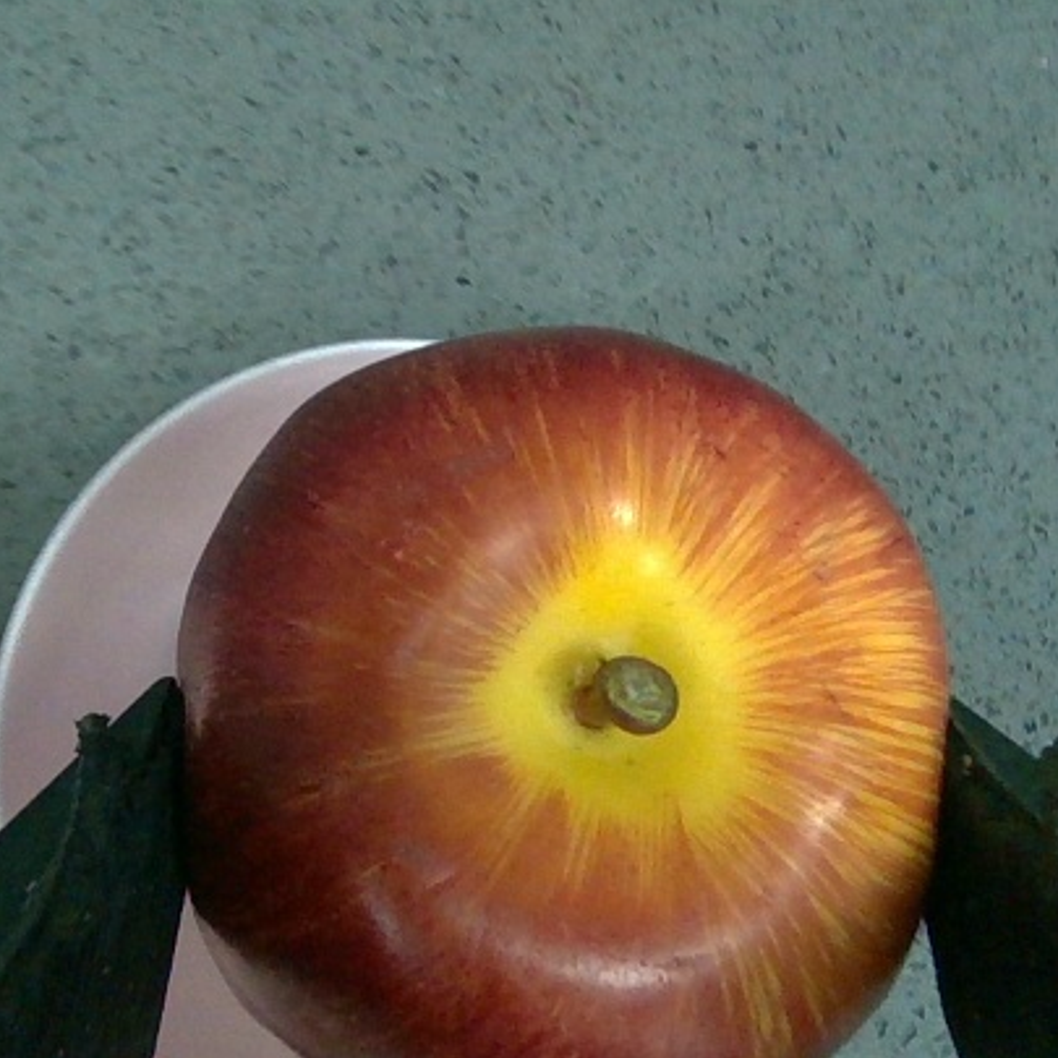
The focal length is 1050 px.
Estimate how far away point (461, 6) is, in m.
0.24
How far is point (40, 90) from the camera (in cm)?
21.1
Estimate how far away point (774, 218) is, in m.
0.24
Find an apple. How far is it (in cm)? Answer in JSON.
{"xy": [562, 667], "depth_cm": 8.3}
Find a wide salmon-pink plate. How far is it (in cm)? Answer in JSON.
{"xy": [87, 609], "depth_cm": 14.9}
